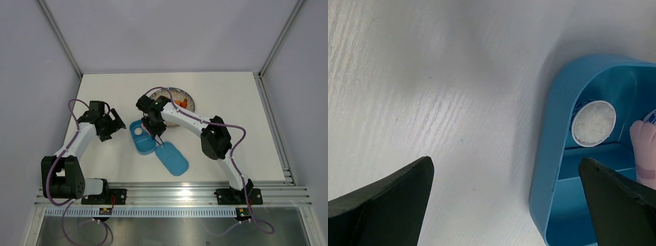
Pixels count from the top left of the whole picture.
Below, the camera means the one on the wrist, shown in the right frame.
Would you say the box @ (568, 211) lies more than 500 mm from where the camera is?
No.
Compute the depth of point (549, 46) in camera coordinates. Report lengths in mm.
Around 205 mm.
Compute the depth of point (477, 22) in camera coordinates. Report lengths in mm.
Around 183 mm.
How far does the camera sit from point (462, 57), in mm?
Around 190 mm.
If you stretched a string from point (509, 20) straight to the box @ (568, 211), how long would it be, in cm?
Around 21.1 cm.
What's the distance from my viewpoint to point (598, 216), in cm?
Around 11.8 cm.
